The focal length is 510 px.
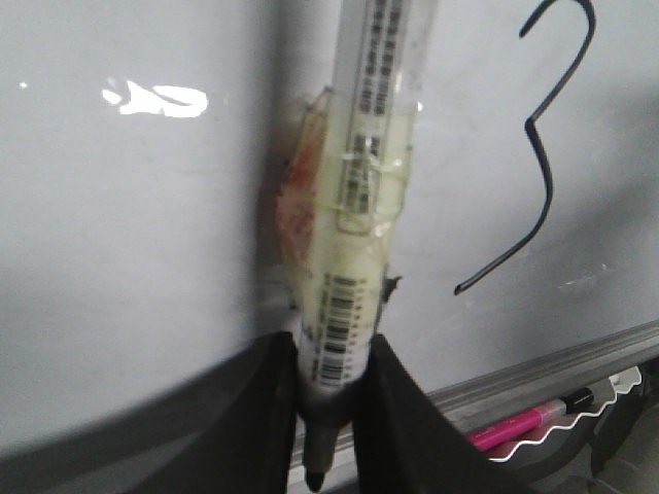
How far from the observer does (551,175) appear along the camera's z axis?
0.526 feet

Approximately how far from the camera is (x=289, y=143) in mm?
105

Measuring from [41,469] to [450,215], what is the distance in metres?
0.11

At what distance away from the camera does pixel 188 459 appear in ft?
0.22

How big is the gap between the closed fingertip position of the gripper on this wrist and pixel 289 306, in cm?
1.7

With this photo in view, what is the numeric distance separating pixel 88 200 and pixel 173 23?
1.34 inches

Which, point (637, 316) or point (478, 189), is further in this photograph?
point (637, 316)

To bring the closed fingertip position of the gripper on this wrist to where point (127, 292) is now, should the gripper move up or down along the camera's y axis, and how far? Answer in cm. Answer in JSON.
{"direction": "up", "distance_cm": 2.0}

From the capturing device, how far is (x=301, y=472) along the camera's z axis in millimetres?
132

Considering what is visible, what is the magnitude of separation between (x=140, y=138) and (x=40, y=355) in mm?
45

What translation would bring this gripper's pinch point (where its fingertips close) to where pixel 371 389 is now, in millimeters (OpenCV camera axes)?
(8, -4, -24)

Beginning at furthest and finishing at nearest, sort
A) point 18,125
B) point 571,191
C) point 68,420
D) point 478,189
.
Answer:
point 571,191, point 478,189, point 68,420, point 18,125

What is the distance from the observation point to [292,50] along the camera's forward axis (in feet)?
0.33

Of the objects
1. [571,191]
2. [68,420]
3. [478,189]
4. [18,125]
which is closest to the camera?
[18,125]

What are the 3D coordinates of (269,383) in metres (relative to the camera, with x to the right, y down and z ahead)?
(-0.011, 0.027, 0.088)

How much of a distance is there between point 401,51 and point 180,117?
0.04 meters

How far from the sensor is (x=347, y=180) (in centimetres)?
8.3

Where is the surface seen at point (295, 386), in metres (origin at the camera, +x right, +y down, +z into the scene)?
(-0.007, 0.031, 0.097)

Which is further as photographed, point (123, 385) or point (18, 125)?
point (123, 385)

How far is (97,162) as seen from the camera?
0.291 ft

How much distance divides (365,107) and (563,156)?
0.346ft

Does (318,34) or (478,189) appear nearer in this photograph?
(318,34)

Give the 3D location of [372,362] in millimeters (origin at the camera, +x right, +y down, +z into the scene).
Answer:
(8, 26, 98)

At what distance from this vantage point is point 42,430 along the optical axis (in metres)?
0.10

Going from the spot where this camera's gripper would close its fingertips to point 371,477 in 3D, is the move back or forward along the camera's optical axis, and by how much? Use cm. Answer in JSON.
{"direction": "back", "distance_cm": 2.9}

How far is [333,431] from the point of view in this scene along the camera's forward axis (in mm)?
101

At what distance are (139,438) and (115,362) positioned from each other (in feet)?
0.07
